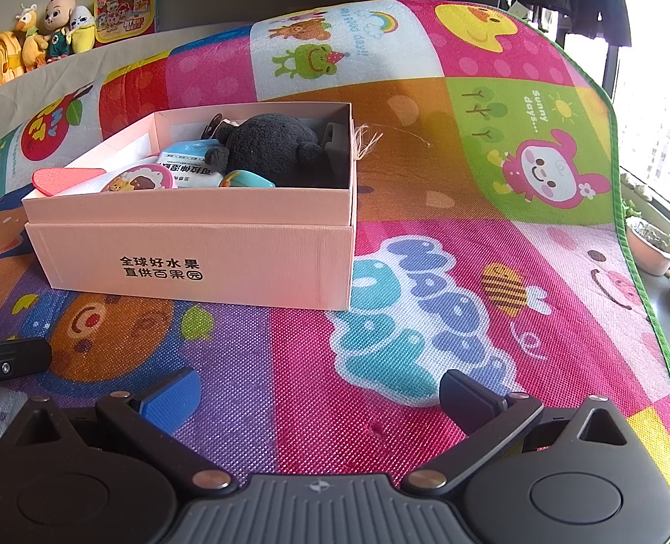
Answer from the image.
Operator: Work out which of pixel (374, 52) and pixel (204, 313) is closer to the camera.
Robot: Pixel (204, 313)
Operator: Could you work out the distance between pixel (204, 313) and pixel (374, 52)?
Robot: 12.6 in
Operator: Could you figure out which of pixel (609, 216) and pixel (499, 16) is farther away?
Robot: Pixel (499, 16)
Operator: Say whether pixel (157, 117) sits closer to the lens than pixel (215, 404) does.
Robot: No
